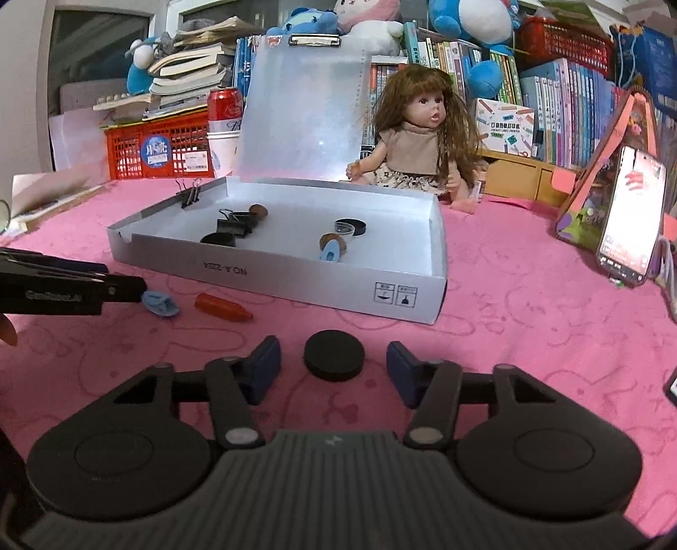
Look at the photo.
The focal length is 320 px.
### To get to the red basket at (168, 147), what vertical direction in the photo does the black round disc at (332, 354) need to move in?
up

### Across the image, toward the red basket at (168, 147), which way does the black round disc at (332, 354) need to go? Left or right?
left

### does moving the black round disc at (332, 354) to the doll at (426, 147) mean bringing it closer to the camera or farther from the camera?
farther

